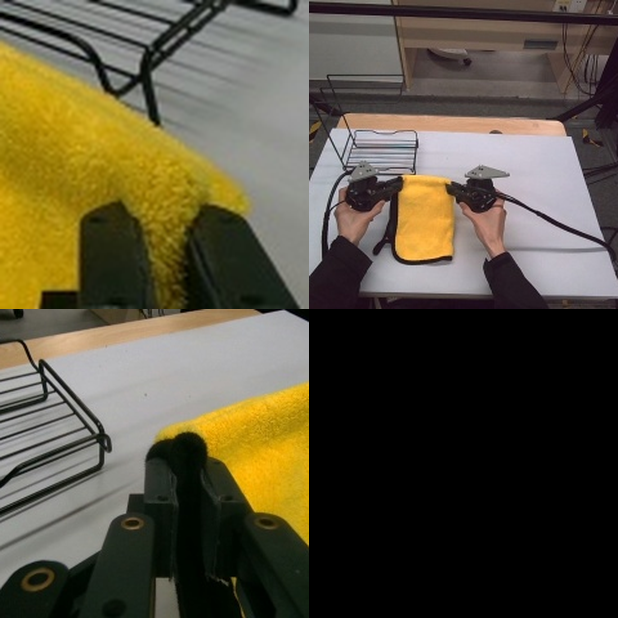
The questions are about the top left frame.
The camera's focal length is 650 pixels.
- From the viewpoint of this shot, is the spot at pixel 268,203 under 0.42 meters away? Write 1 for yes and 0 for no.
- 1
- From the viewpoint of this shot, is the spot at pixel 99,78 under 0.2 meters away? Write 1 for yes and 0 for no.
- 0
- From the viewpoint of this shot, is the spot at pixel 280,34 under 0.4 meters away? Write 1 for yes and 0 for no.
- 1
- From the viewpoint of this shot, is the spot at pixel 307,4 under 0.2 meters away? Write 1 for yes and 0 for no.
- 0
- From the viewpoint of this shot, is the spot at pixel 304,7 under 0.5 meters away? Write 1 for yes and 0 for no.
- 1
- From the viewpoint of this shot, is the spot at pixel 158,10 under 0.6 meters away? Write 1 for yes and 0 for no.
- 1
